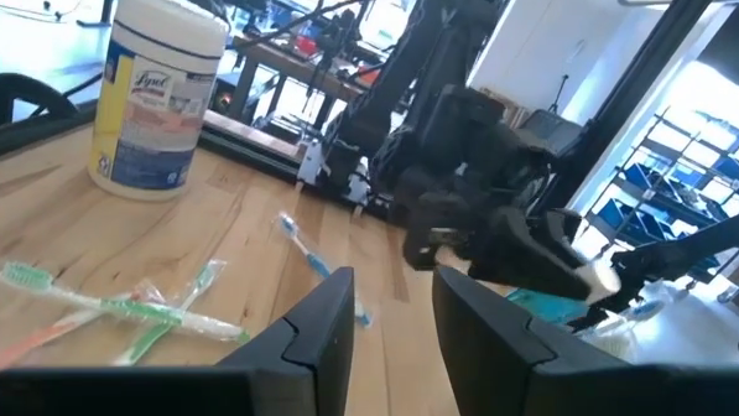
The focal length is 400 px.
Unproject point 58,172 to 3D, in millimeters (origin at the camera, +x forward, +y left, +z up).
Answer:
(429, 341, 39)

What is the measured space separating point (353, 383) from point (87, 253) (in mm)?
268

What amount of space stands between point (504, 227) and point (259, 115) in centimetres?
272.2

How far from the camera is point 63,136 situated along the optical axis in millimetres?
491

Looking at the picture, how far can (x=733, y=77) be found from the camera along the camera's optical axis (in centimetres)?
405.1

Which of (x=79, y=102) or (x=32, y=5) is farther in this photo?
(x=32, y=5)

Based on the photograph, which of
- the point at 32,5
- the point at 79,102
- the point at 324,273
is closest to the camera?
the point at 324,273

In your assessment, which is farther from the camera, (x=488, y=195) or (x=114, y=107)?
(x=114, y=107)

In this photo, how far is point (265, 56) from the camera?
1797 millimetres

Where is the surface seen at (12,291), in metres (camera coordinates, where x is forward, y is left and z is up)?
(0.291, 0.267, -0.063)

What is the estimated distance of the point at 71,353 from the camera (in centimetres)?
27.2

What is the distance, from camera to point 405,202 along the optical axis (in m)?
0.401

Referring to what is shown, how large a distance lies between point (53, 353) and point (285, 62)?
171.5cm

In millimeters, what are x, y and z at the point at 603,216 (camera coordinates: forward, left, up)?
(4200, -2439, -84)

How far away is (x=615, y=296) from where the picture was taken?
0.790 metres

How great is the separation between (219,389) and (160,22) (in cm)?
42.5

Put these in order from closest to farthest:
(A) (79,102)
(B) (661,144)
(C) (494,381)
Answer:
(C) (494,381), (A) (79,102), (B) (661,144)

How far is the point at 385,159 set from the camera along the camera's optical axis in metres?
0.436

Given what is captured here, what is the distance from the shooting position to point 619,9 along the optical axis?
393.8 cm

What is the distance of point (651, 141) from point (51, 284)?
16.436ft

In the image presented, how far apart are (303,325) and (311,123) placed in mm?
3137

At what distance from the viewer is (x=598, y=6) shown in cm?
397.8
